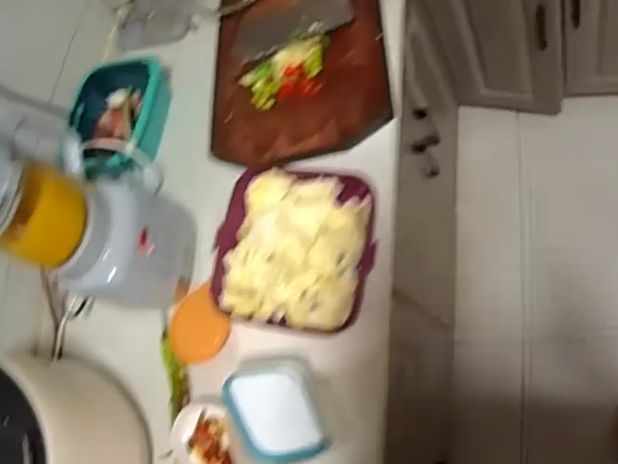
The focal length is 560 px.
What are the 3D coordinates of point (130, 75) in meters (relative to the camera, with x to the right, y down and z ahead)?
(-0.349, -0.288, 1.006)

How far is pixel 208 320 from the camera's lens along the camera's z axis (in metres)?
0.769

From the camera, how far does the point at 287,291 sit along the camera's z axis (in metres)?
0.697

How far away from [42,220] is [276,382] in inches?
13.52

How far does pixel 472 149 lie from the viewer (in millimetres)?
1449

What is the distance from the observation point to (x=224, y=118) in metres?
0.876

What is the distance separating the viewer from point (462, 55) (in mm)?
1198

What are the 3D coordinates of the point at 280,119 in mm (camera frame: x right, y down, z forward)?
(-44, -164, 818)

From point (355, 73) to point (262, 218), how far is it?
254 millimetres

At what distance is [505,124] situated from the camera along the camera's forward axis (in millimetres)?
1431

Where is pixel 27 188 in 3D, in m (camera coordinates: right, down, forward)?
(-0.340, -0.044, 0.612)

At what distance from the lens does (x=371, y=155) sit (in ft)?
2.482

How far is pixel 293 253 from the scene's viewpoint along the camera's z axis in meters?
0.678

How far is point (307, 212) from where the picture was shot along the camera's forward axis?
2.330 feet
